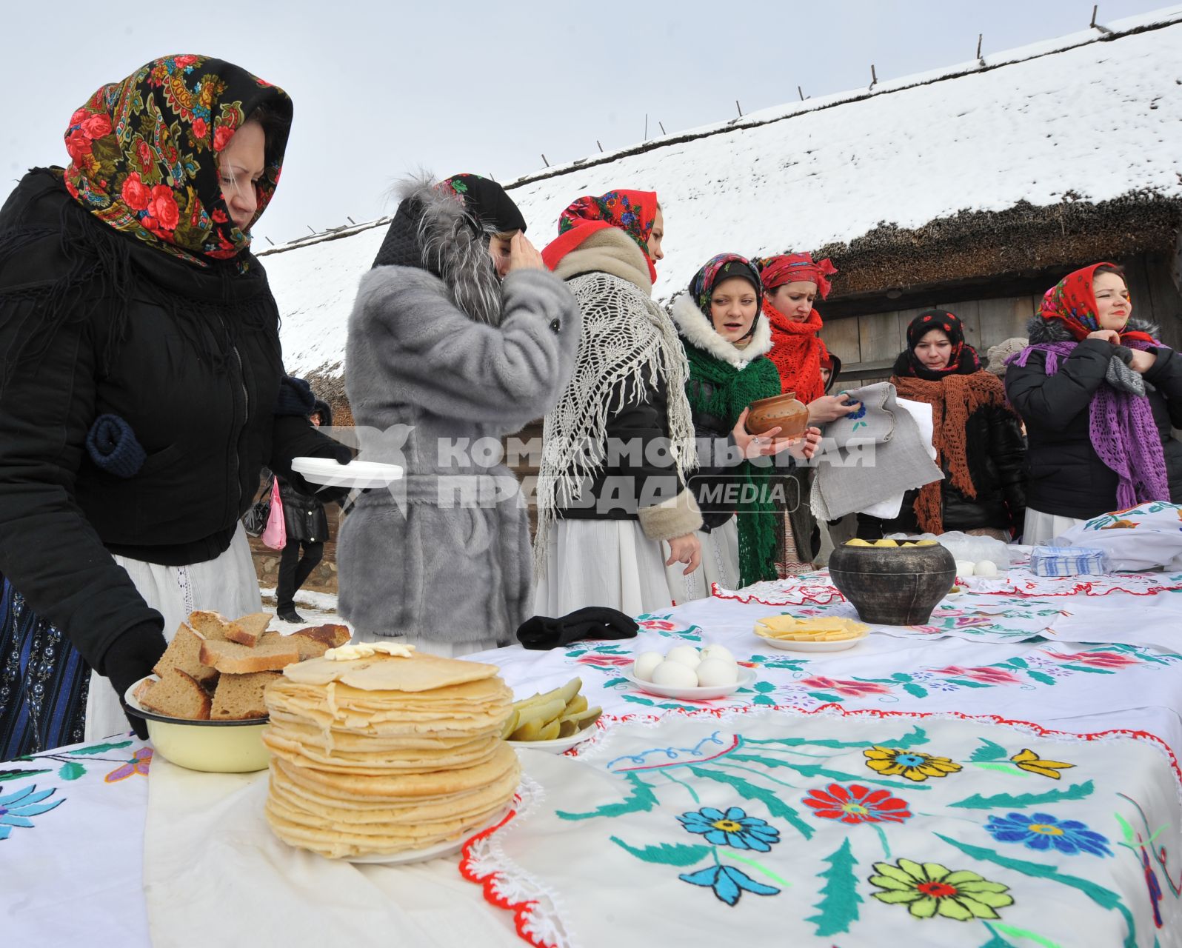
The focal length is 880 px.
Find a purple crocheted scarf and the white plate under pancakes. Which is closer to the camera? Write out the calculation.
Purple crocheted scarf: at (1118, 430), depth ≈ 263.7 cm
White plate under pancakes: at (428, 850), depth ≈ 75.4 cm
Depths: 75.4 < 263.7
Closer: white plate under pancakes
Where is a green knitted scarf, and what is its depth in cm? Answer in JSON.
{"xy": [755, 476], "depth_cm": 267.0}
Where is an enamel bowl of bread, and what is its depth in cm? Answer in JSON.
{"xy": [221, 689], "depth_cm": 89.2}
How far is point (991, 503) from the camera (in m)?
3.052
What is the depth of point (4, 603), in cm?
132.3
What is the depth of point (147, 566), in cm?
137.1
